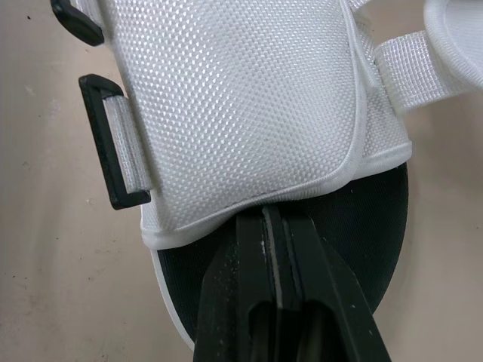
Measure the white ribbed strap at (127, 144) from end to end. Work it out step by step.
Physical size ≈ 2.5 cm
Edge pixels: (115, 96), (140, 190)
Size in the image = √((140 − 115)² + (190 − 96)²) = 97 px
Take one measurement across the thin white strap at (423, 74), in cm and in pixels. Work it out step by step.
Physical size ≈ 2.3 cm
Edge pixels: (409, 35), (433, 101)
Size in the image = √((433 − 409)² + (101 − 35)²) = 70 px
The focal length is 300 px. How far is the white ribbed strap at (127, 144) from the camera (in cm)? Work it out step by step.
Depth = focal length × physical size / size in the image = 300 × 2.5 / 97 = 7.7 cm
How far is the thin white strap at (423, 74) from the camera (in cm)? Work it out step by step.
Depth = focal length × physical size / size in the image = 300 × 2.3 / 70 = 9.9 cm
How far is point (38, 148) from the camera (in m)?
0.111
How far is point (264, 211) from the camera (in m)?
0.077
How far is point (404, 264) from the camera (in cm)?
10.9
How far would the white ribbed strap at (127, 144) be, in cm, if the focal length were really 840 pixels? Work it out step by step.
Depth = focal length × physical size / size in the image = 840 × 2.5 / 97 = 21.6 cm
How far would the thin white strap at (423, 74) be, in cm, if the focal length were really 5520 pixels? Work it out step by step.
Depth = focal length × physical size / size in the image = 5520 × 2.3 / 70 = 181.4 cm
